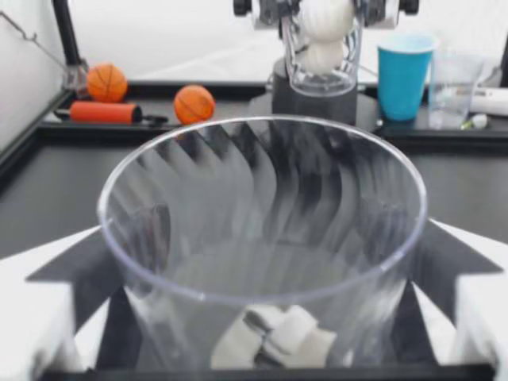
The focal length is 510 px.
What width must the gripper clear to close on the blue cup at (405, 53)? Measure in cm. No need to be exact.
Roughly 7 centimetres.

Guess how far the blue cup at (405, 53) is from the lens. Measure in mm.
Roughly 725 millimetres.

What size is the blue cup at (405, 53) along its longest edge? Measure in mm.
Roughly 129 millimetres.

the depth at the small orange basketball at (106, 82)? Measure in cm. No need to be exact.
Roughly 84 centimetres.

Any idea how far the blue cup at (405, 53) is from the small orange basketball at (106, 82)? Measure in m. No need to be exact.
Roughly 0.48 metres.

